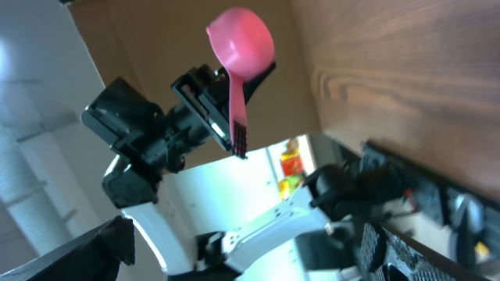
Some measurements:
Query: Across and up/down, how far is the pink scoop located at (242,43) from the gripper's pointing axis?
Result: Left 0.6 cm, up 5.5 cm
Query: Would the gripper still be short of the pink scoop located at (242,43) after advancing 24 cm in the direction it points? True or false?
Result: False
